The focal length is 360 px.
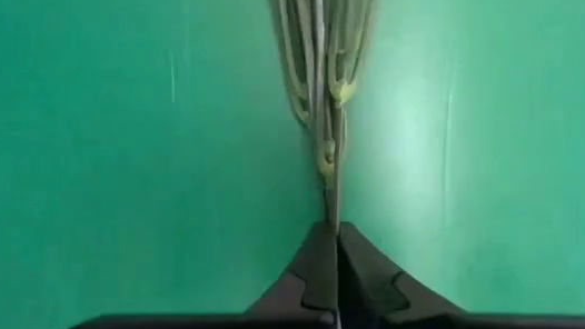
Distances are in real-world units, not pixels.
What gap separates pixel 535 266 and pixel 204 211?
0.341 feet

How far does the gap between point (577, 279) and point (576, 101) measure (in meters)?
0.05

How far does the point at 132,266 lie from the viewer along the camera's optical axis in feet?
0.38

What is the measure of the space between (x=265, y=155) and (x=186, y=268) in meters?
0.04

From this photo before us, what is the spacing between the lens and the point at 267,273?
0.11 metres

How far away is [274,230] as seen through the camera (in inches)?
4.45

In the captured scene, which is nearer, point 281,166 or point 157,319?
point 157,319

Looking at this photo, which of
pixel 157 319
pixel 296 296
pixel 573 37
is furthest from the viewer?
pixel 573 37

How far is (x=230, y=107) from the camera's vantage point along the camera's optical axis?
115 millimetres

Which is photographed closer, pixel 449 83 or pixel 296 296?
pixel 296 296

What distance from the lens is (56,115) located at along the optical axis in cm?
12.0

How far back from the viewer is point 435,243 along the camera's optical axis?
0.355ft

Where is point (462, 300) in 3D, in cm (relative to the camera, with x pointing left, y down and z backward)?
(-5.2, 4.2, -10.7)

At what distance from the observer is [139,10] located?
0.12m

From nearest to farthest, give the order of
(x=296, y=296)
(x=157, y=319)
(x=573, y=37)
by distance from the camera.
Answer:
(x=157, y=319) < (x=296, y=296) < (x=573, y=37)

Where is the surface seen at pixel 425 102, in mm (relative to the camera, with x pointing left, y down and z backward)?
(-40, -19, -109)

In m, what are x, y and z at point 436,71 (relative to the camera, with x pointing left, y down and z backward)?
(-0.044, -0.028, -0.109)

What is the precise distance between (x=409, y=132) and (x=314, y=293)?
0.07 m

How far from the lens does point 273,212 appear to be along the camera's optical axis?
11.3cm

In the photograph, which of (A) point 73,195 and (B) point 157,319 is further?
(A) point 73,195

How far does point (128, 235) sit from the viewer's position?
0.12 metres

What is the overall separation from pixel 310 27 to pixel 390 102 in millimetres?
33

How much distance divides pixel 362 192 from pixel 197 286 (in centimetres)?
6.0
